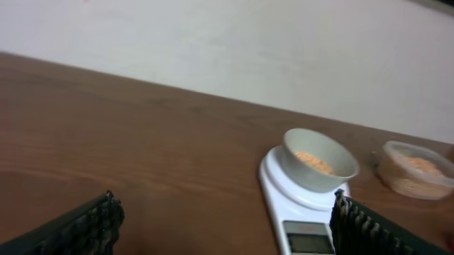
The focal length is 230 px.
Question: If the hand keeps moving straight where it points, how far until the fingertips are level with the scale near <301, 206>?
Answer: 177mm.

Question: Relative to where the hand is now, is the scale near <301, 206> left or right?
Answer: Right.

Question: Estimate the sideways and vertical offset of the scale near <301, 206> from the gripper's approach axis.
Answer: Right by 105mm / down by 176mm.

